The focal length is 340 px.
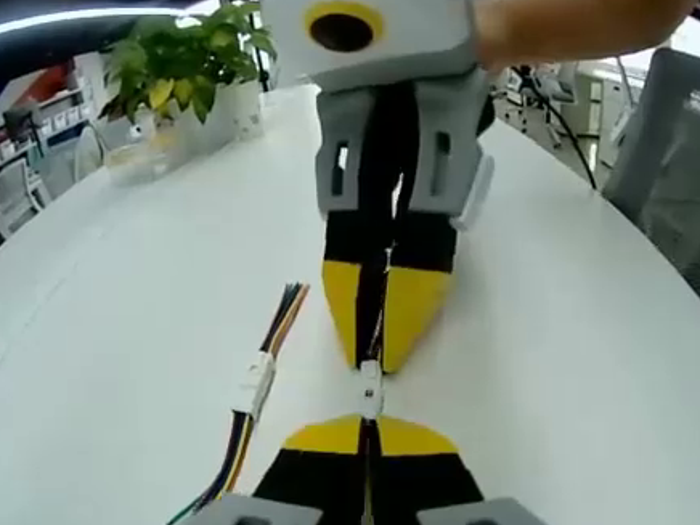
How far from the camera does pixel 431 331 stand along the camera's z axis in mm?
168

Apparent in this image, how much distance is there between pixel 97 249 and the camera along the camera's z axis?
1.080 feet

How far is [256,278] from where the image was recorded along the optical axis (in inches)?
9.07

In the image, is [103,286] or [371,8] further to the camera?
[103,286]

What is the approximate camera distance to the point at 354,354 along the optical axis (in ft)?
0.499

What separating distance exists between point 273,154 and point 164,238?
0.230 m

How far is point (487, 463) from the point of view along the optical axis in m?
0.106

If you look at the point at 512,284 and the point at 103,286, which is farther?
the point at 103,286

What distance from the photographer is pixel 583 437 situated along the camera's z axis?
10.2 centimetres

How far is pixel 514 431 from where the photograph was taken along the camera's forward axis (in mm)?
114

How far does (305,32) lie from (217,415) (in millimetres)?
165

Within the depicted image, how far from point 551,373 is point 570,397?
0.053ft

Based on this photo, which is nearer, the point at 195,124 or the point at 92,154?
the point at 195,124

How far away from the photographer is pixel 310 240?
26.1 centimetres

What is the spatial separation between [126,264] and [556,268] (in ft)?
1.200

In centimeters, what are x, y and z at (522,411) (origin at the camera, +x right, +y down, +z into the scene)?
(7.2, 6.4, 12.1)

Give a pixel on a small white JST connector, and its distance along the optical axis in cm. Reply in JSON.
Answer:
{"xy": [368, 389], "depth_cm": 14.6}

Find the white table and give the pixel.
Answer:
(71,312)

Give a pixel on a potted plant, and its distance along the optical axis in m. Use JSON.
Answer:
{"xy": [183, 60], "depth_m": 0.478}

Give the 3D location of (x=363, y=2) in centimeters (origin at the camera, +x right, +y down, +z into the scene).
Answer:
(0.3, -8.0, 8.2)
